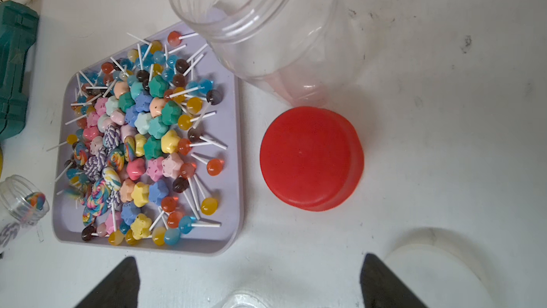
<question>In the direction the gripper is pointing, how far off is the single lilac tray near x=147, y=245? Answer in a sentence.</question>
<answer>The fingertips would draw even with the single lilac tray near x=147, y=245 after a forward move of 11.8 cm.</answer>
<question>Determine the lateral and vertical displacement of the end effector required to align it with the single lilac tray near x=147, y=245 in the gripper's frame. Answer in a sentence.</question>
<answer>The gripper should go 9.7 cm to the left and 12.9 cm down.</answer>
